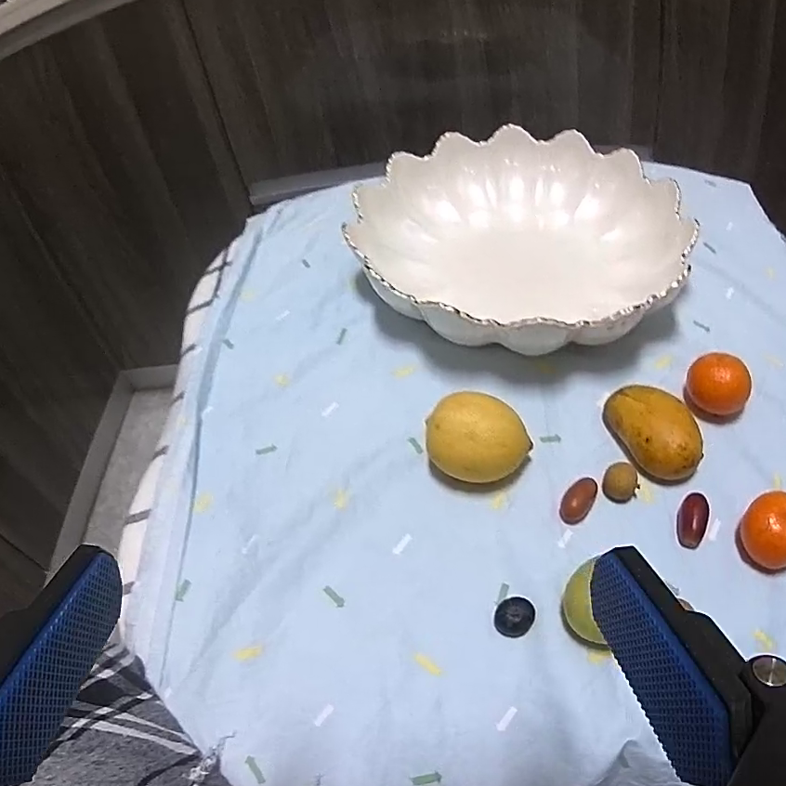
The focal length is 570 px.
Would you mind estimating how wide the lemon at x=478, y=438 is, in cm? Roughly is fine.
6 cm
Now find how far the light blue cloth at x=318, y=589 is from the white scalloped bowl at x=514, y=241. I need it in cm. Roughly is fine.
35 cm
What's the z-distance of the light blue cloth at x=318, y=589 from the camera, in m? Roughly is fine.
0.32 m
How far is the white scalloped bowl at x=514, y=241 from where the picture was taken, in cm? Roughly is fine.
49 cm
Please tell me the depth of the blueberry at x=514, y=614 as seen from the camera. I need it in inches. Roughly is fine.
11 in
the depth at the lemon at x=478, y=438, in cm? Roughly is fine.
32 cm
